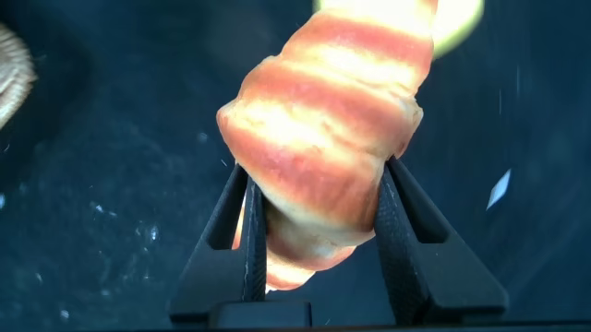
Is the point at <18, 133> out past 300 mm from the camera? Answer yes or no. no
distance from camera to the croissant seen at <329, 147>? 90 mm
Could you estimate how far the point at <476, 48> is from the camera? 195 mm
Any idea how far the point at <18, 133> is from the point at <207, 134>? 108 mm
So how far is the croissant seen at <329, 147> from the point at <551, 107>? 209 mm
Estimate the camera's range to the point at <534, 132>. 207 mm
